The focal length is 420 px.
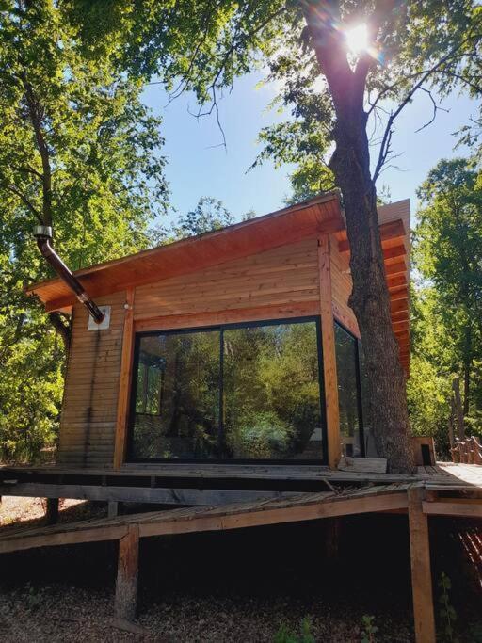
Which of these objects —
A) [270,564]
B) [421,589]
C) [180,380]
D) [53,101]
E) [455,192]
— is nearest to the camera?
[421,589]

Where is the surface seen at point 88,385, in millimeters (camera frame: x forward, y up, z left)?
(6949, -1053, 2501)

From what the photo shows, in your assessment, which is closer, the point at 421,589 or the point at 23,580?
the point at 421,589

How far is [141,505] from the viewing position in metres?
6.66

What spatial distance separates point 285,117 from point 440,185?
16.7 meters

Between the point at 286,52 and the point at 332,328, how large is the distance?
7.46 m

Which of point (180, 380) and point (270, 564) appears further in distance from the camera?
point (180, 380)

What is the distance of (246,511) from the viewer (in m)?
3.90

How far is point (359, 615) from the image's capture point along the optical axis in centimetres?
411

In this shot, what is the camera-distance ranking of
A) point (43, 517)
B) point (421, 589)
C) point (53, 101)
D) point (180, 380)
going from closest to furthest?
point (421, 589) < point (180, 380) < point (43, 517) < point (53, 101)

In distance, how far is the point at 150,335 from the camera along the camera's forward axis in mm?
6895

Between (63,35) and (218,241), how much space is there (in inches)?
283

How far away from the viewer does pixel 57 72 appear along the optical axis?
9.13 metres

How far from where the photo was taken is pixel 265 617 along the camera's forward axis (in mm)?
4203

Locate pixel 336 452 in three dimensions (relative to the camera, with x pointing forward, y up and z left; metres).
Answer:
(5.26, -1.63, -1.19)

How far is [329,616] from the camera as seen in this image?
413cm

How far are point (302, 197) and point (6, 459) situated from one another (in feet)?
62.7

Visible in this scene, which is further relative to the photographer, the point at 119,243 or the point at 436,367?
the point at 436,367

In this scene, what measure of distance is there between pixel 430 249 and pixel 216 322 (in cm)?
2120

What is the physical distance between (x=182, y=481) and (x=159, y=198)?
32.0ft

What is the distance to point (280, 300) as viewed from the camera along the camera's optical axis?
19.5ft

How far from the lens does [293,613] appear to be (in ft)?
13.9

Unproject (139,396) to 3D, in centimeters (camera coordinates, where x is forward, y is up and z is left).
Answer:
(675, -120, 162)
